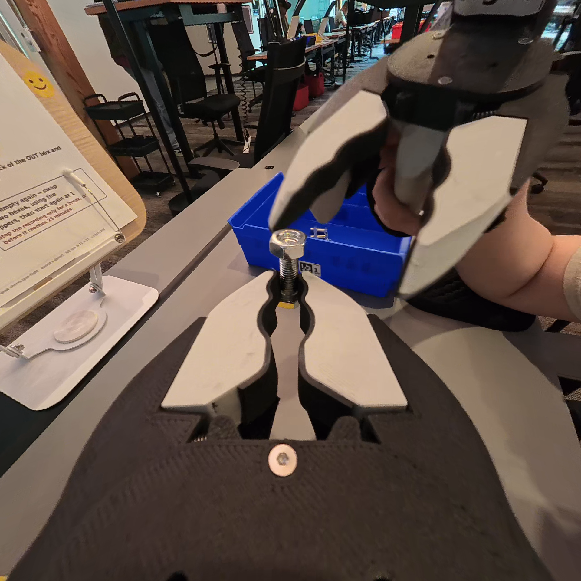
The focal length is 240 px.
Of the point at (486, 153) and the point at (548, 276), nearest the camera position is the point at (486, 153).
Looking through the camera, the point at (443, 24) is about 1.60 meters away.
The point at (572, 172) lies at roughly 2.00 meters from the camera.
